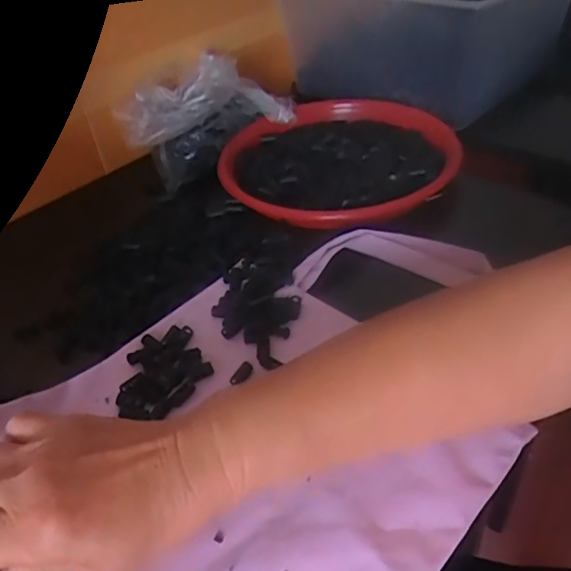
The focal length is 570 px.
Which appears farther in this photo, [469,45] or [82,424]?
[469,45]

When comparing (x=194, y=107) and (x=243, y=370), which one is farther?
(x=194, y=107)

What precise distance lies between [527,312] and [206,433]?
173mm

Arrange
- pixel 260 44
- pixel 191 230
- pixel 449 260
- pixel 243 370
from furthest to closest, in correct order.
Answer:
1. pixel 260 44
2. pixel 191 230
3. pixel 449 260
4. pixel 243 370

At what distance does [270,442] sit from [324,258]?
214 mm

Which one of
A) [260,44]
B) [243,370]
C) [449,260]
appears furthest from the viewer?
[260,44]

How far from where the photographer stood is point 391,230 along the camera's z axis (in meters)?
0.482

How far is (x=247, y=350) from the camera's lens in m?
0.410

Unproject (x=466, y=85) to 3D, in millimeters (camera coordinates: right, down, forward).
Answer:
(214, -236, 668)

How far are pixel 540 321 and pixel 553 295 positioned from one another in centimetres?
1.5

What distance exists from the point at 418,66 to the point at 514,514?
84.3cm

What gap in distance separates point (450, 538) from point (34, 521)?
205 millimetres

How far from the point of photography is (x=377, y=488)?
317mm

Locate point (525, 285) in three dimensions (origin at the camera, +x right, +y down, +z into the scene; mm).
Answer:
(126, 0, 297)

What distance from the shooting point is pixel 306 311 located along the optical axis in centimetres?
43.1

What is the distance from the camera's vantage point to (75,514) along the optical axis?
24.5 cm

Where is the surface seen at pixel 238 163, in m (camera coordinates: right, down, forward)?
(-0.048, -0.124, 0.575)

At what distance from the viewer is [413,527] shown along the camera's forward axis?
305 mm

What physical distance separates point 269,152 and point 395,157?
0.133 meters

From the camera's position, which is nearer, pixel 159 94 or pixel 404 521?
pixel 404 521

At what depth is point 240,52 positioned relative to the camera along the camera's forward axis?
2.538 feet

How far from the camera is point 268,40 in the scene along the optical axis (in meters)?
0.723

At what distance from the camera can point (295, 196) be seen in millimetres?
516
